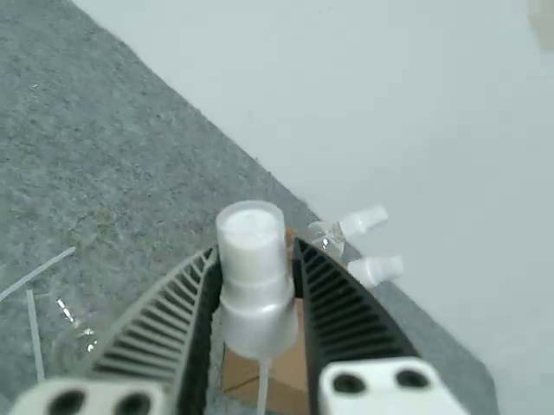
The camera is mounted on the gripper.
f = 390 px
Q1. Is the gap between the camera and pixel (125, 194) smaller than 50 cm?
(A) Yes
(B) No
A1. A

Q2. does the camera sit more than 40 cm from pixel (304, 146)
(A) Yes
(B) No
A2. A

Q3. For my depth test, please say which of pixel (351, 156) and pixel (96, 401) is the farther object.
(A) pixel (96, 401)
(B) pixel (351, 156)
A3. B

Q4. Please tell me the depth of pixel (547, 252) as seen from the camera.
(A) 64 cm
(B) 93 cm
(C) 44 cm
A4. A

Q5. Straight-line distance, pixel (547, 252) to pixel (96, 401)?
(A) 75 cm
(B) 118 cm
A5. A

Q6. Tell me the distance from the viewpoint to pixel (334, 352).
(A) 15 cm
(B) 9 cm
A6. B

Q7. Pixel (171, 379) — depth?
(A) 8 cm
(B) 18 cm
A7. A

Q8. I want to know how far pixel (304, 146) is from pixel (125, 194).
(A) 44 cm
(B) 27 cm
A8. B

